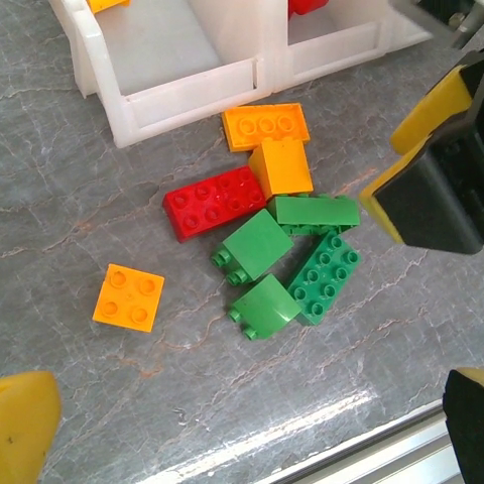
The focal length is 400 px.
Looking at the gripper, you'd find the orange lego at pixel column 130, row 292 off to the left in this shot.
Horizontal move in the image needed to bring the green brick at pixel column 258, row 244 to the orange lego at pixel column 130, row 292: left.
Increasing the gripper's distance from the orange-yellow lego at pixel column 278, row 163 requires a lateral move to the left.
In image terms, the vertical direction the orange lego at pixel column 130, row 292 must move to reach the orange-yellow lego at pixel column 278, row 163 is up.
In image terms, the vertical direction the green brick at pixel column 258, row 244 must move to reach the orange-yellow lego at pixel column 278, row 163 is up.
